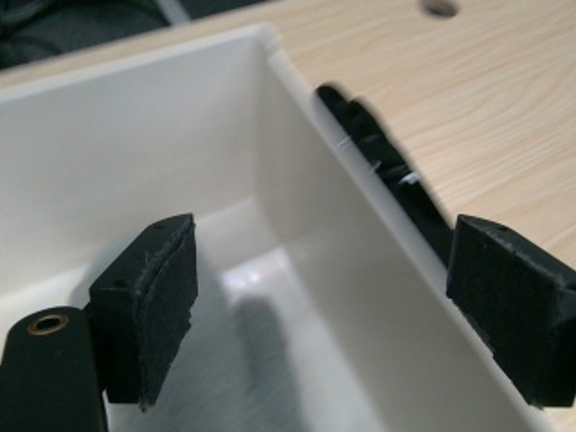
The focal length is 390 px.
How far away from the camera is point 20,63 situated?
4.143ft

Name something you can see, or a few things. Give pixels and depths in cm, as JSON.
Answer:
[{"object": "box floor", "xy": [287, 360], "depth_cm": 25.6}]

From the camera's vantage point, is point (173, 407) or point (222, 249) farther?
point (222, 249)

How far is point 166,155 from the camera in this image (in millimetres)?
230

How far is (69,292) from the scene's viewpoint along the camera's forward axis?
0.872ft

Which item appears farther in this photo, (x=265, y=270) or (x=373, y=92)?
(x=373, y=92)

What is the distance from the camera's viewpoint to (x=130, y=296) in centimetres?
6.5

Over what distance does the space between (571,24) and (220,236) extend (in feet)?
1.626

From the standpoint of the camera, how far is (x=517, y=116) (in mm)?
384

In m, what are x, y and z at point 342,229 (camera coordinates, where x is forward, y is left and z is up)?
(0.209, -0.029, -0.007)

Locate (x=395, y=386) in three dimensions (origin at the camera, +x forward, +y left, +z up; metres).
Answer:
(0.221, -0.061, -0.097)

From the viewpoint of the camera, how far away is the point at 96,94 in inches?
7.13

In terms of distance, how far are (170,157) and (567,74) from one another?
43.8cm

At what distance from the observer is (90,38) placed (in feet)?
4.368

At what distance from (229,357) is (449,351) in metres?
0.142

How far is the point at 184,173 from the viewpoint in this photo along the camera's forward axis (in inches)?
9.80

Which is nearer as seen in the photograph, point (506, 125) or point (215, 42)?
point (215, 42)

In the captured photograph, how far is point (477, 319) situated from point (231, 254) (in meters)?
0.215
